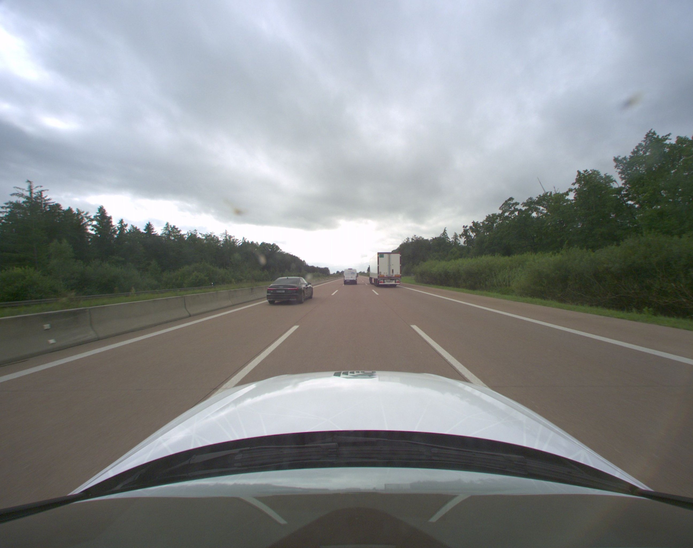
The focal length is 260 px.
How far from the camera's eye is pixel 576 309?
10087mm

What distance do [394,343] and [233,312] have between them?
311 inches

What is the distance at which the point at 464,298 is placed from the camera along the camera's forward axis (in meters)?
15.6

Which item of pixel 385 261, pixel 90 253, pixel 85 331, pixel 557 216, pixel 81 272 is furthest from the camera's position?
pixel 90 253

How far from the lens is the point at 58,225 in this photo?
69947mm

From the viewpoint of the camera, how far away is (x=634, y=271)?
1184 cm

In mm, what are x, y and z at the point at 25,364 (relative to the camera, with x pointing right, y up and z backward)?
(-5905, -1636, -4702)

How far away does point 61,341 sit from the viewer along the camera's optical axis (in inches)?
223

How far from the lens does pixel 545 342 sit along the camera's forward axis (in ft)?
18.2

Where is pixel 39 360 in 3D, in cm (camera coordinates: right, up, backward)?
(-590, -164, -491)

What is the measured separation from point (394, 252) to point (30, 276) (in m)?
45.3

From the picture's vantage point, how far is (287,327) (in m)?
7.60

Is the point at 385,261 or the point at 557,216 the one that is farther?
the point at 557,216

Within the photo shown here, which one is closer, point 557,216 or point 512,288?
point 512,288

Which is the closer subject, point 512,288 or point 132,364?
point 132,364

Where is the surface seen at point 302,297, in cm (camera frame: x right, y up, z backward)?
(-266, -132, -1410)

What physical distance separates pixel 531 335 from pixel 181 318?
10976mm

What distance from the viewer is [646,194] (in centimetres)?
2853

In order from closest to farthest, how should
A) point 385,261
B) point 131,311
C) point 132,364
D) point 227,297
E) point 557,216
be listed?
point 132,364 < point 131,311 < point 227,297 < point 385,261 < point 557,216

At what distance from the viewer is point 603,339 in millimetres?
5739

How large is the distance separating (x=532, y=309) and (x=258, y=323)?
34.9ft

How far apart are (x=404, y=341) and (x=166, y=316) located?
807 centimetres

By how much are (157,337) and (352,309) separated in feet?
22.5
